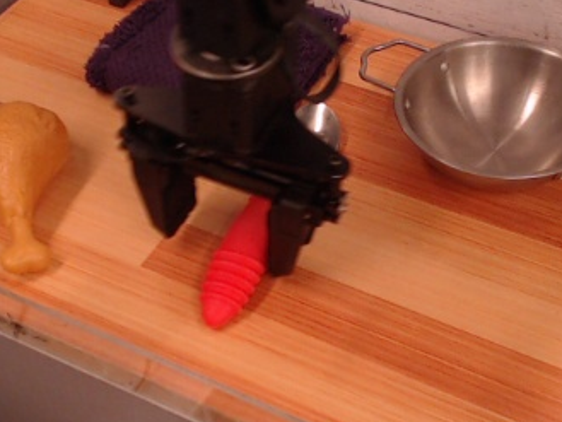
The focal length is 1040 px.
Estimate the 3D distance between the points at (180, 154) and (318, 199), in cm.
6.2
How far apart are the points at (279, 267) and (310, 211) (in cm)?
3.5
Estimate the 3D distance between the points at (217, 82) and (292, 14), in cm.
3.6
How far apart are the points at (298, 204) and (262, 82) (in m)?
0.05
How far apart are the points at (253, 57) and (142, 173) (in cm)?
8.8
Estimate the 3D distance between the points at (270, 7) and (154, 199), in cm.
12.5
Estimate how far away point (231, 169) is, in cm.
42.3
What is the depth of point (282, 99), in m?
0.42
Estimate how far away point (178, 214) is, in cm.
46.3
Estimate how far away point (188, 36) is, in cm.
37.3
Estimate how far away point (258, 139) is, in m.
0.41
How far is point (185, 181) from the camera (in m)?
0.46
